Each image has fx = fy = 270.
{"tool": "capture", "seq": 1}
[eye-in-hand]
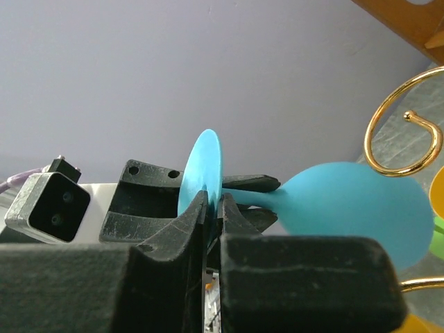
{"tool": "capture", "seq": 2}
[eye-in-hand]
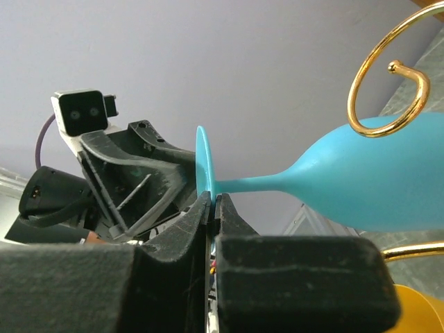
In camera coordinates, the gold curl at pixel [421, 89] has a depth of 9.7 centimetres.
